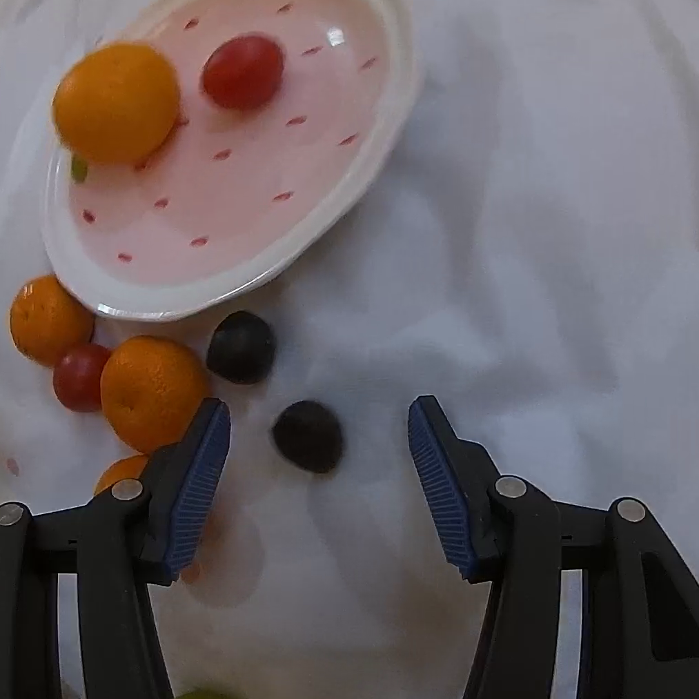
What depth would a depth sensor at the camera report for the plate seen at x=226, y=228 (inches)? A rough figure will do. 7
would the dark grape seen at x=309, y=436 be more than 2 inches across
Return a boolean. False
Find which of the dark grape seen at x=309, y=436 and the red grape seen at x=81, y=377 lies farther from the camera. red grape
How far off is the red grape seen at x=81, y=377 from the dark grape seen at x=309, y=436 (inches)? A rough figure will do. 4
